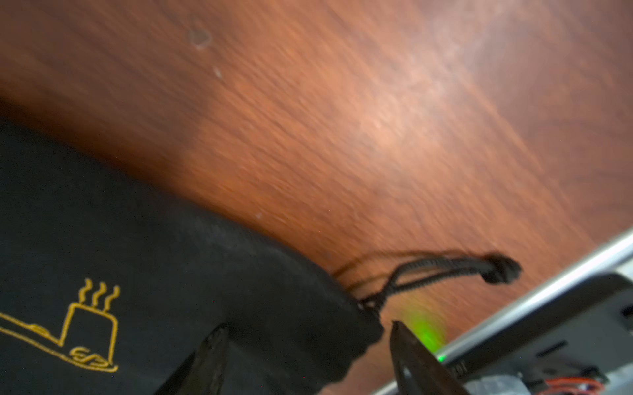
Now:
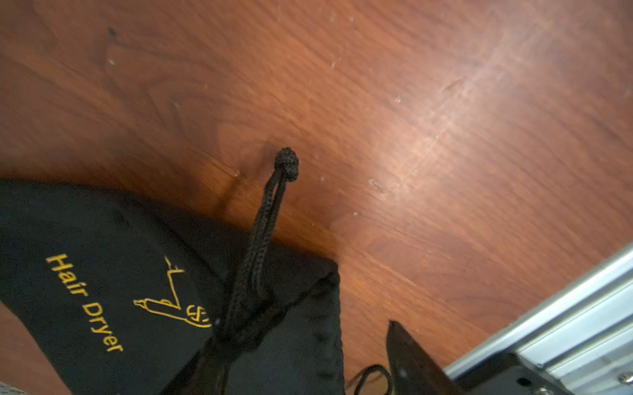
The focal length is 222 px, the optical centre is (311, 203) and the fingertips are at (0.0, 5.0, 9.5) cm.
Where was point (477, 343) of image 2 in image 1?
[571, 261]
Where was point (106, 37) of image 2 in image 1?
out of view
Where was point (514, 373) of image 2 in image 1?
[622, 298]
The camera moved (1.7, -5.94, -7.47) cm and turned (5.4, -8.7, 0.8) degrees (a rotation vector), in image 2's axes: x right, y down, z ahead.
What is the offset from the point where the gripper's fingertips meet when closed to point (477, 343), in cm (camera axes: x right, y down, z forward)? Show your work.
Same point in image 1: (571, 261)
Lens distortion: small
With the camera's turn undone = (571, 261) rotated by (-5.4, 8.7, -0.8) degrees = (683, 296)
Shift in x = 683 - 477 = 206 px
Pixels from centre = 683 - 311 = 372 px
Depth = (focal length * move right - pixels from centre * move ahead) / shift = (222 * 1.7 - 372 * (-7.47)) / 206 = (377.4 - (-2778.84)) / 206 = 3156.24 / 206 = 15.3 cm
Right of the camera ≈ 11.5 cm
Down from the camera ≈ 9.1 cm
From the fingertips = (right, down, depth) - fingertips = (11.5, 9.1, 15.3) - (0.0, 5.0, 9.5) = (11.5, 4.1, 5.8) cm
Between the fingers? no
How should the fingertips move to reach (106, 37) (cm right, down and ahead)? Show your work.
Same point in image 1: out of view, so can't triangulate
Depth by eye ≈ 10.0 cm
Right of the camera ≈ -9.2 cm
Down from the camera ≈ -7.0 cm
From the fingertips = (right, down, depth) - fingertips = (-9.2, -7.0, 10.0) - (0.0, 5.0, 9.5) = (-9.2, -12.0, 0.5) cm
Between the fingers? no
